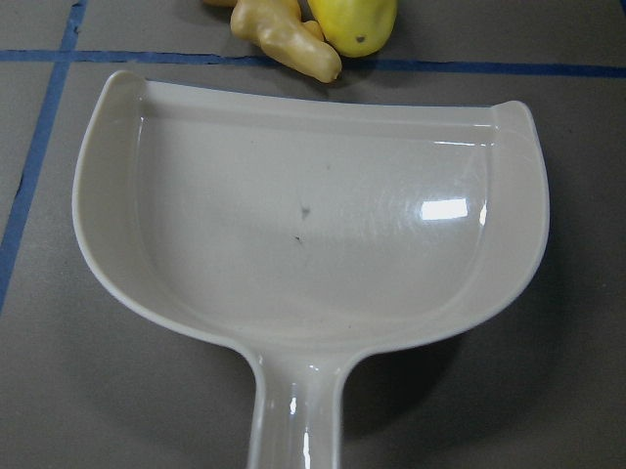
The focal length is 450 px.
Q1. Give the pixel coordinates of the dustpan.
A1. (313,244)

Q2. how far apart point (183,319) and point (380,189)
I need it in centimeters.
A2. Around 12.9 centimeters

Q3. Report the depth value at the ginger. I need it in centimeters.
A3. Around 27.7 centimeters

